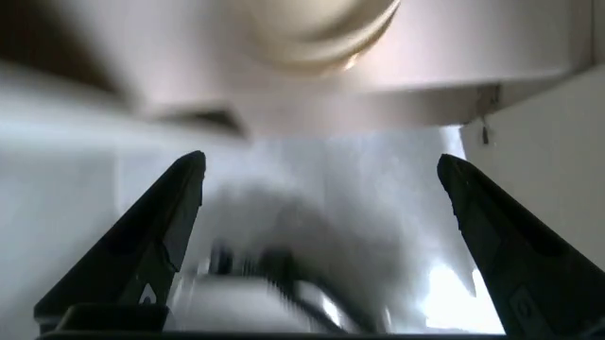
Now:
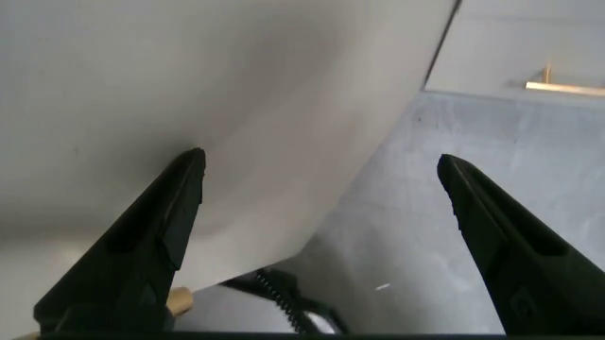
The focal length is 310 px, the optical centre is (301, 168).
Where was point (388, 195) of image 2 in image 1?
[441, 232]
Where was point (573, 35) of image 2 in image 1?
out of view
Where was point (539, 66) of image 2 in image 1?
out of view
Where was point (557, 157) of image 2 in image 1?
out of view
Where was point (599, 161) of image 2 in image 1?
out of view
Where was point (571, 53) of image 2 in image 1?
out of view
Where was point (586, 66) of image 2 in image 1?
out of view
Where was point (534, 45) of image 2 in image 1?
out of view
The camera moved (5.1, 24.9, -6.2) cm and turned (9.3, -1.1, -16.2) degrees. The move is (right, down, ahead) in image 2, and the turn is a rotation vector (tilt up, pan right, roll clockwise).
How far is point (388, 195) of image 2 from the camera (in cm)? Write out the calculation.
In image 1: (441, 232)
Lens distortion: small
Without the rotation = (441, 232) rotated by (-9.3, 1.1, 16.2) degrees = (424, 328)
Shift in y = 328 − 195 = 133 px
Pixels from centre = 328 − 168 = 160 px
Depth = (focal length × move down − pixels from centre × move ahead) ÷ shift = (310 × 24.9 − 160 × (-6.2)) ÷ 133 = (7719 − (-992)) ÷ 133 = 8711 ÷ 133 = 65.5 cm
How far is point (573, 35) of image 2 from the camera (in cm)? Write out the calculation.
In image 1: out of view, so can't triangulate
Depth by eye ≈ 38.1 cm
